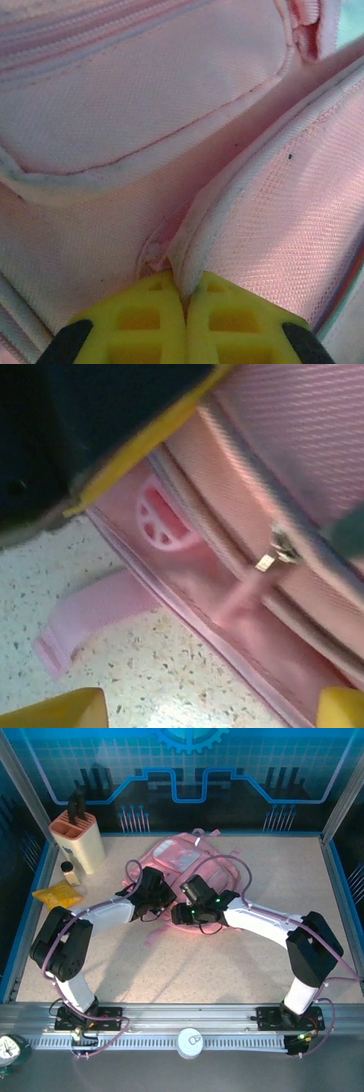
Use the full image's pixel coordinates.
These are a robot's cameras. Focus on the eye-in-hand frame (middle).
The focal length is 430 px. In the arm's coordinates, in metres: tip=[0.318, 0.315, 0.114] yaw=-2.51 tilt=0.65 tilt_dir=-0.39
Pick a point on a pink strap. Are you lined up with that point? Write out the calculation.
Pink strap: pixel (88, 618)
Where the gripper would land, going straight down: (297, 647)
Offset right in the image ≈ -0.108 m
Offset up in the image ≈ 0.011 m
Image right, in the arm's axes = (cos(yaw), sin(yaw)) = (cos(-2.51), sin(-2.51)) = (-0.807, -0.590)
Image up, in the arm's axes = (-sin(yaw), cos(yaw)) = (0.590, -0.807)
Move = offset right × image right + offset up × image up = -0.108 × (-0.807, -0.590) + 0.011 × (0.590, -0.807) = (0.094, 0.055) m
Goal = tip + move = (0.318, 0.315) + (0.094, 0.055) = (0.412, 0.370) m
Length of the move = √(0.094² + 0.055²) = 0.109 m
Lined up (within 0.02 m)? 0.109 ≥ 0.02, so no
